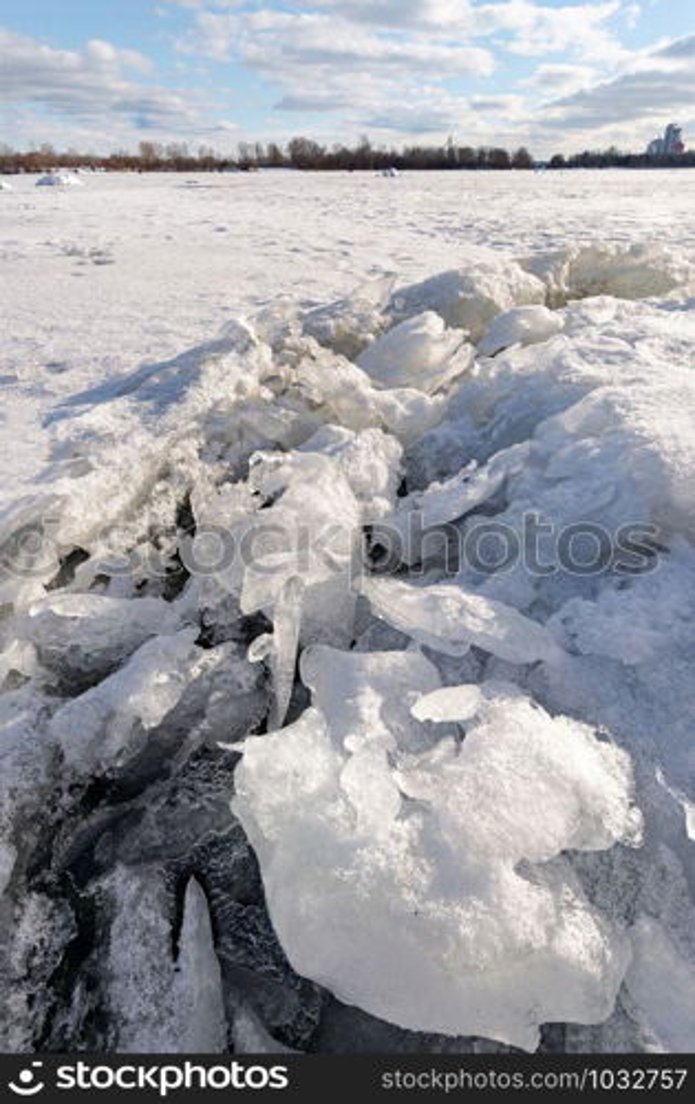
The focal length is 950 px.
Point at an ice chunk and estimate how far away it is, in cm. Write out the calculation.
Location: (442, 868)
Edge pixels: (234, 807), (618, 935)
Apparent size = sqrt((618 - 234)**2 + (935 - 807)**2) = 405 px
Actual size ~ 50.0 cm
Distance from the camera = focal length * actual size / apparent size = 950 * 50.0 / 405 = 117.3 cm
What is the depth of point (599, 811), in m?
1.236
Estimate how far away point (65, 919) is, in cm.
129.8
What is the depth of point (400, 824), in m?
1.211
